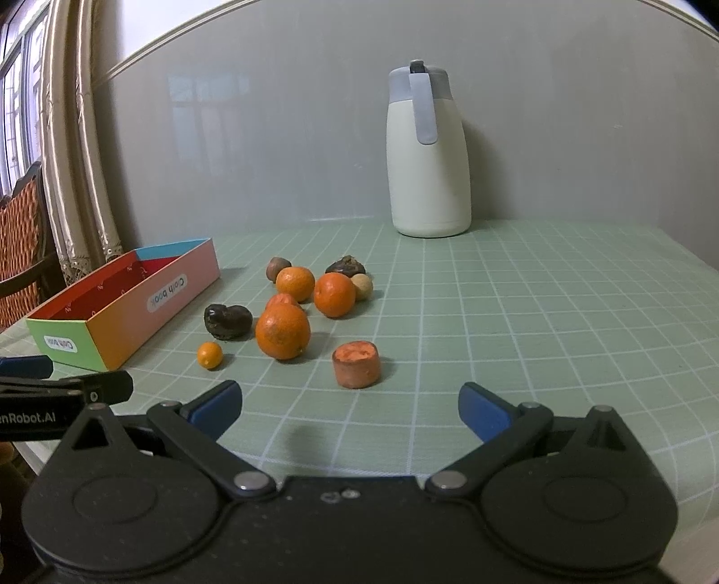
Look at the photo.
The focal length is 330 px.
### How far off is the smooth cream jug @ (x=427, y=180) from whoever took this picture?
around 44.0 cm

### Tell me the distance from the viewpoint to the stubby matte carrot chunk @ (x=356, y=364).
around 20.1 cm

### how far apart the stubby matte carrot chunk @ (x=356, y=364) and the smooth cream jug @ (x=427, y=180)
around 33.6 cm

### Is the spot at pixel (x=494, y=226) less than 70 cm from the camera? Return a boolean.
true

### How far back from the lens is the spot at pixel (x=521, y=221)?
around 52.7 cm

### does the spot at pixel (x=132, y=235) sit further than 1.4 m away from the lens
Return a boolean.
false

